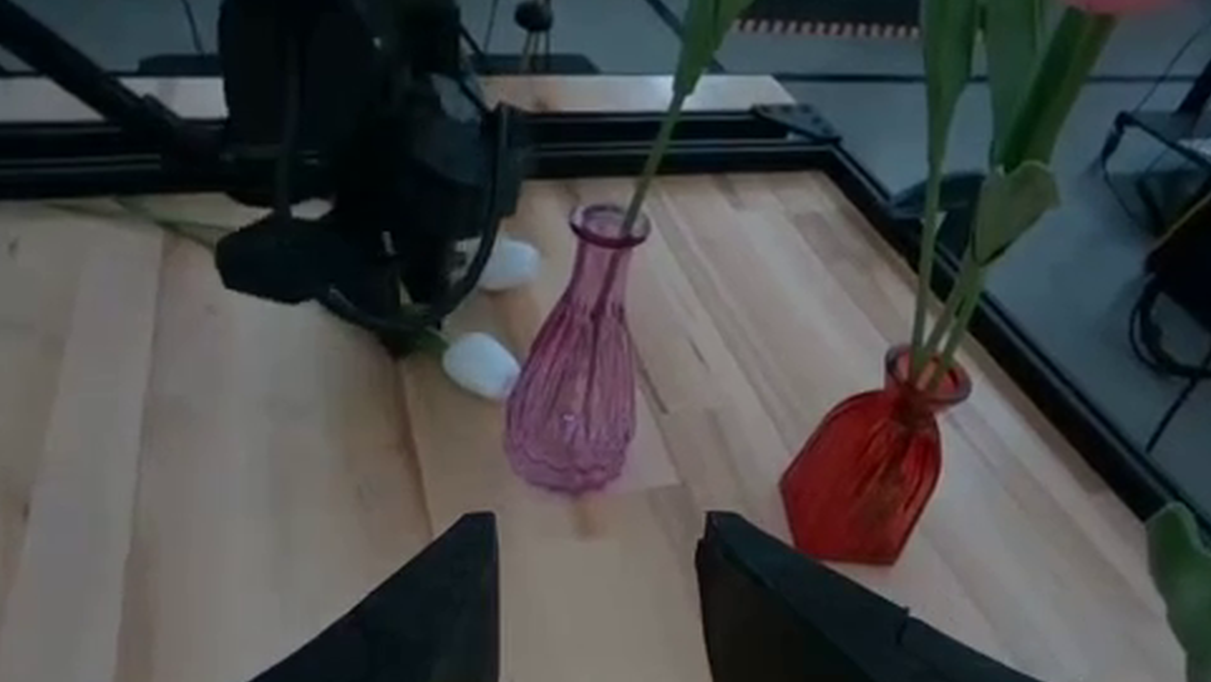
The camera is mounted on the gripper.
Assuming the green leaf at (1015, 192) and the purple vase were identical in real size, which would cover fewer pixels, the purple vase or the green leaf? The purple vase
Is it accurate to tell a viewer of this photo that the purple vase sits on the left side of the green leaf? Yes
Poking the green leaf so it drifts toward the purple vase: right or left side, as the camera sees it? Right
